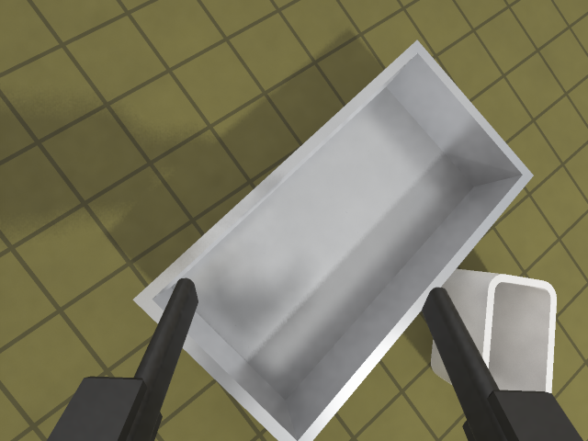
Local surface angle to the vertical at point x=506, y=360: 0°
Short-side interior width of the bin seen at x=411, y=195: 5 inches
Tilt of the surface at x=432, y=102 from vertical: 0°
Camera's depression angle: 78°
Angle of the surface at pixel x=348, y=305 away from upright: 90°
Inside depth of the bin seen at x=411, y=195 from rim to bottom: 2 inches
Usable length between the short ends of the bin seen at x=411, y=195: 10 inches
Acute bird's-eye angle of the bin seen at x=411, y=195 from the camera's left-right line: 44°
